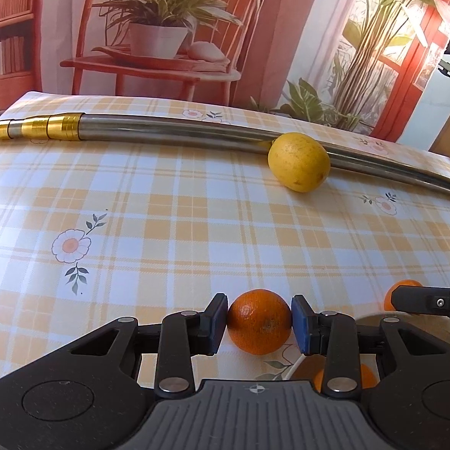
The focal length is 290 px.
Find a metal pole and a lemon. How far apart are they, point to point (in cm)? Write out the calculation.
Metal pole: pixel (187, 128), depth ≈ 26.9 cm
Lemon: pixel (298, 162), depth ≈ 24.6 cm
Gap in the image plane ≈ 11.6 cm
Depth gap = 26.9 − 24.6 = 2.3 cm
Straight-line distance = √(gap in the image plane² + depth gap²) = √(11.6² + 2.3²) = 11.8 cm
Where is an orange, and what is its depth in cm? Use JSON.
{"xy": [259, 321], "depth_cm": 13.1}
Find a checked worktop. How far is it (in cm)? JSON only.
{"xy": [187, 212], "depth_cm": 22.6}
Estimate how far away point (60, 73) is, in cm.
51.1
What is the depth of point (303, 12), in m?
0.497
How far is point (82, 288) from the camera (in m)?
0.157
